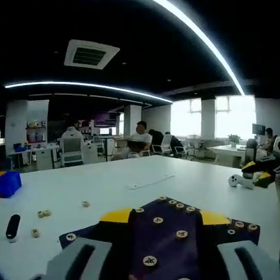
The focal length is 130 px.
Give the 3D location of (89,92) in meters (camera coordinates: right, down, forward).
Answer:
(-2.063, -1.900, 4.696)

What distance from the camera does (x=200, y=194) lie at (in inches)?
17.79

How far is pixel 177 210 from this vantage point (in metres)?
0.359

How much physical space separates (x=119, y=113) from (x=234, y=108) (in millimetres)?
5458

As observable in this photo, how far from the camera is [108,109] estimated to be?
6.477m

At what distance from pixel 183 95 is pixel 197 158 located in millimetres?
2731

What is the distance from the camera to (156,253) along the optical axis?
191 millimetres

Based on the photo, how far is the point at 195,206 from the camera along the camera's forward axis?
371 mm

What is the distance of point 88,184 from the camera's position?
0.583 meters

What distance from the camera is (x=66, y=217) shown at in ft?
1.008

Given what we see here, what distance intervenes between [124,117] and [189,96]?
3.414 m

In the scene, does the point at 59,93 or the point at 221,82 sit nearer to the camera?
the point at 221,82

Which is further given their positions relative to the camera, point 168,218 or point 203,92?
point 203,92

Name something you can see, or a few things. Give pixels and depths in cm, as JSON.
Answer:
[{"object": "white controller", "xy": [239, 181], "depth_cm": 46.1}, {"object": "purple chessboard mat", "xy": [161, 244], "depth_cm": 21.8}]

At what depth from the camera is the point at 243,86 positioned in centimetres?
293.1

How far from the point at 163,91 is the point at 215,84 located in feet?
6.607

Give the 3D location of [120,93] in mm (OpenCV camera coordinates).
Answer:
(-860, -1970, 5298)

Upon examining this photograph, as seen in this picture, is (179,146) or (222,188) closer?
(222,188)
